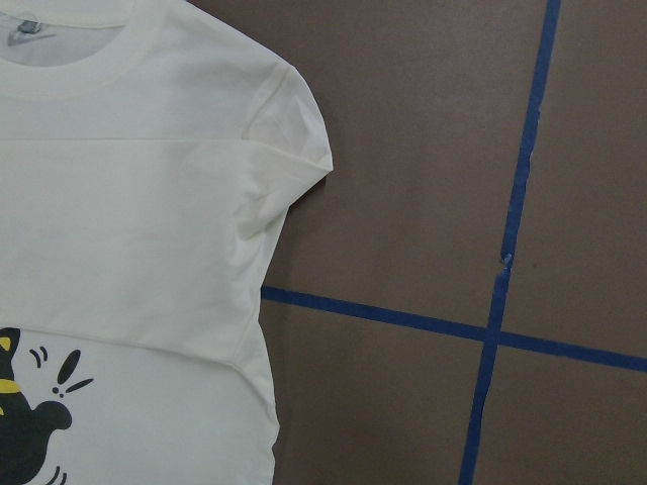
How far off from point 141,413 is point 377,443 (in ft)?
0.575

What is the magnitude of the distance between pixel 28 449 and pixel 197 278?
0.177 metres

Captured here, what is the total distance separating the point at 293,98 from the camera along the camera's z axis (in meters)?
0.355

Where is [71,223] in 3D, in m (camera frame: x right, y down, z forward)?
(-0.190, -0.013, 0.351)

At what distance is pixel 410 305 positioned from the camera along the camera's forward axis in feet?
1.136

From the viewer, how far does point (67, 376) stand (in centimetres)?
34.5

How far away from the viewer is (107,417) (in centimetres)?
34.3

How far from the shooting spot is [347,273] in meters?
0.349

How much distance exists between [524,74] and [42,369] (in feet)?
1.383

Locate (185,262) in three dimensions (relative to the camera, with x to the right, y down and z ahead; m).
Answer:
(-0.104, 0.016, 0.349)

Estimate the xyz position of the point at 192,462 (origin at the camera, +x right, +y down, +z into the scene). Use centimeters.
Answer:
(-9.6, 16.2, 34.0)

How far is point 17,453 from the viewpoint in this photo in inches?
13.51

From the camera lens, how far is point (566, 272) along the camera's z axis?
1.131 feet

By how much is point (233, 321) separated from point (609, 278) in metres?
0.278

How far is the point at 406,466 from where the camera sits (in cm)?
34.1

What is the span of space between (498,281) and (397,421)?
5.02 inches

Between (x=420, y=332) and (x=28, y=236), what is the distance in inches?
11.85

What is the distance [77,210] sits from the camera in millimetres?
352
